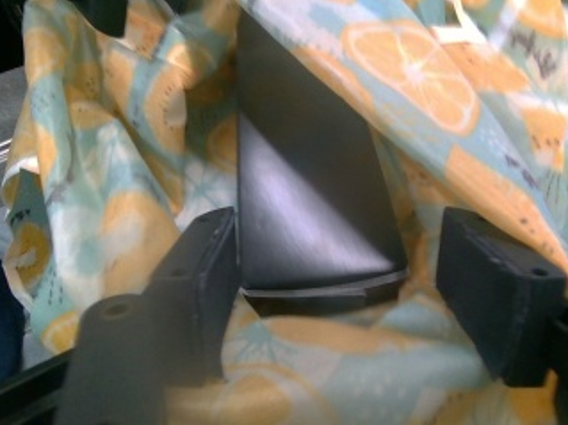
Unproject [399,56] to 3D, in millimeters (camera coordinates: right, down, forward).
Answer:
(31, -42, 103)

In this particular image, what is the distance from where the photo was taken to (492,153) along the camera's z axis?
88 mm

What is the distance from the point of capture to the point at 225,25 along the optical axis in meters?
0.18

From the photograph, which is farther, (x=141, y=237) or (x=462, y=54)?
(x=462, y=54)

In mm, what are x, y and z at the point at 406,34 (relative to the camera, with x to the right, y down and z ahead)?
(35, -51, 109)

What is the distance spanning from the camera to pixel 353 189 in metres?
0.11

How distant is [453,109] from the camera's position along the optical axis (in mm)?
93

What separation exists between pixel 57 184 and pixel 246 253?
0.281ft

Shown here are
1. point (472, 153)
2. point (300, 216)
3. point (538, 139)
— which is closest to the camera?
point (472, 153)

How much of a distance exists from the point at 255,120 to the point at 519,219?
3.56 inches

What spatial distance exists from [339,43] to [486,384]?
0.287 feet

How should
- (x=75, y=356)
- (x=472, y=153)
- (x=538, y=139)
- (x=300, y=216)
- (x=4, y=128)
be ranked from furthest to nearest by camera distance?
1. (x=4, y=128)
2. (x=538, y=139)
3. (x=300, y=216)
4. (x=472, y=153)
5. (x=75, y=356)

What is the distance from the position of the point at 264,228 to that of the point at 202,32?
116 millimetres

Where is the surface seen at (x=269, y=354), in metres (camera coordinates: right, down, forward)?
(-0.003, 0.030, 0.083)

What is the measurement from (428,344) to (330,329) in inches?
0.86

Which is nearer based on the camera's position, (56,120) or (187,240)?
(187,240)

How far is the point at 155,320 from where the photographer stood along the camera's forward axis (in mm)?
63

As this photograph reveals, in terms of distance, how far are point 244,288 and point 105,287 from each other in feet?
0.12

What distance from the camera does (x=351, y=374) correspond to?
78mm

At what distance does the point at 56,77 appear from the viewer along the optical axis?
17.1 centimetres

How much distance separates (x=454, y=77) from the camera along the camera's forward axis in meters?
0.10

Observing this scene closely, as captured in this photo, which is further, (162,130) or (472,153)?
(162,130)

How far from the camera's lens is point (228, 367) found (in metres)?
0.08
